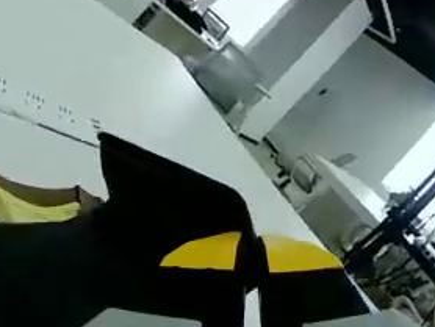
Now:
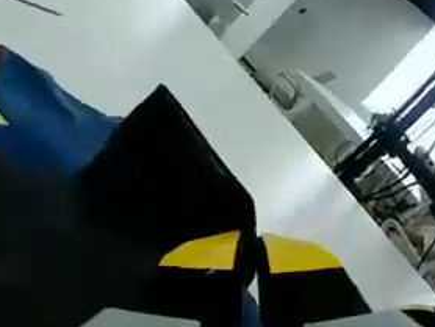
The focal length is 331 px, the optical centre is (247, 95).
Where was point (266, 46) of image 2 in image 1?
[288, 127]
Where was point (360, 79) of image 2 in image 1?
[380, 158]
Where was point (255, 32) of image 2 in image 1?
[277, 113]
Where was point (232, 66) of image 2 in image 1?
[254, 173]
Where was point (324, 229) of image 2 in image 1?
hidden
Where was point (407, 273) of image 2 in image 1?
out of view
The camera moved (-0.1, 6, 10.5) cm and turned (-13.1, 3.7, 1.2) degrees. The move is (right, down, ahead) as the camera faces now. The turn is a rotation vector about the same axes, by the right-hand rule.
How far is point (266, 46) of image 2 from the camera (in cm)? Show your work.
Match in image 1: (288, 127)
Lens distortion: small
Without the rotation = (288, 127) rotated by (13.1, -3.7, -1.2) degrees = (266, 50)
Disparity in y = 50 − 46 = 4 px, too small to triangulate
Estimated depth ≈ 499.1 cm
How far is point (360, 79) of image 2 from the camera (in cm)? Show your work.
Match in image 1: (380, 158)
Lens distortion: too large to triangulate
Estimated depth ≈ 448.5 cm
